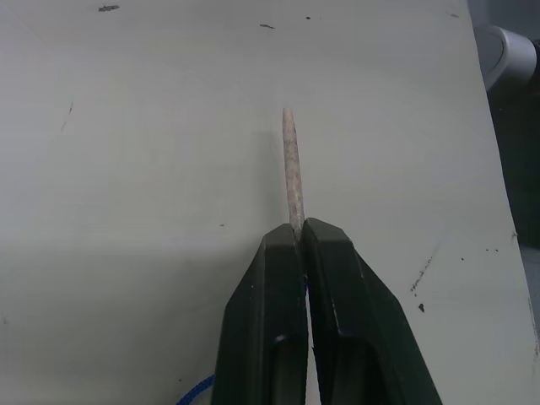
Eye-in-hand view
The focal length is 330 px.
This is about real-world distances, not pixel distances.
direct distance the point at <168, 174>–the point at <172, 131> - 1.8 cm
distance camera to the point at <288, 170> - 10.8 cm
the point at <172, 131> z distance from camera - 12.3 cm
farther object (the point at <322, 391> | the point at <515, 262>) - the point at <515, 262>
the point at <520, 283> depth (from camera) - 12.9 cm
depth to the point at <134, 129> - 12.1 cm
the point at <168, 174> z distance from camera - 11.7 cm
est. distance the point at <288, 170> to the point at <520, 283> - 10.4 cm
